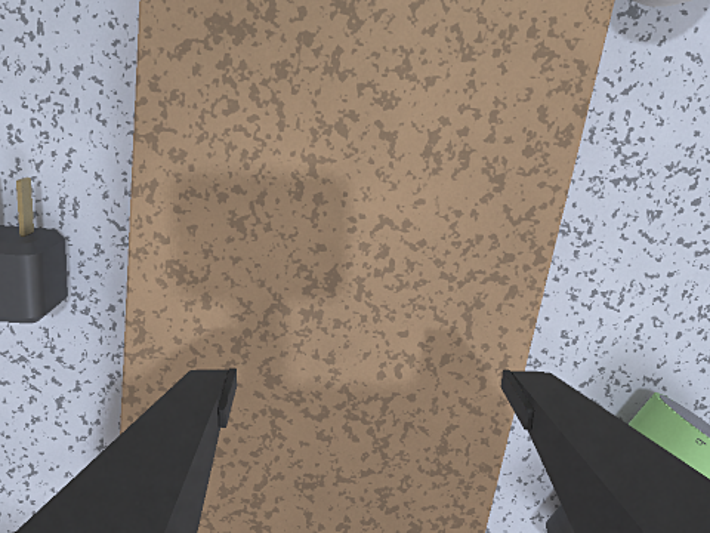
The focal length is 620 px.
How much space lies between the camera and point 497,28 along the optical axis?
0.165m

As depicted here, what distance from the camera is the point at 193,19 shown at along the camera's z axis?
161mm

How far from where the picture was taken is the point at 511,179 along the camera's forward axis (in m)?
0.176

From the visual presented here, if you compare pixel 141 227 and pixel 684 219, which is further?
pixel 684 219

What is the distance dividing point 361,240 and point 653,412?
4.44 inches

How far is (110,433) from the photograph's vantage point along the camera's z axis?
0.716 feet

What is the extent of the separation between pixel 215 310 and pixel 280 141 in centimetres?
5.4

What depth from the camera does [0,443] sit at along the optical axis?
0.714 feet

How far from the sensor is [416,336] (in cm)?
18.8

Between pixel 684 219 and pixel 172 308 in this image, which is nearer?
pixel 172 308

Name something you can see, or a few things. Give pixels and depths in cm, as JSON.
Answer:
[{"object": "box", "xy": [351, 242], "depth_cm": 17.9}, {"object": "plug", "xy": [5, 264], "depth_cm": 17.4}]

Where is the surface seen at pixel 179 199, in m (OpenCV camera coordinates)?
(-0.050, -0.019, 0.174)

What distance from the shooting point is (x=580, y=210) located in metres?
0.203

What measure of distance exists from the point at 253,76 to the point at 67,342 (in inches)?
4.52

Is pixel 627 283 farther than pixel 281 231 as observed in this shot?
Yes

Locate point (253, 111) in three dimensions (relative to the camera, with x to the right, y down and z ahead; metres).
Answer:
(-0.028, -0.043, 0.168)

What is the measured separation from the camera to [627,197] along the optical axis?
20.3 centimetres

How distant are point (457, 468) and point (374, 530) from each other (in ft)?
0.117
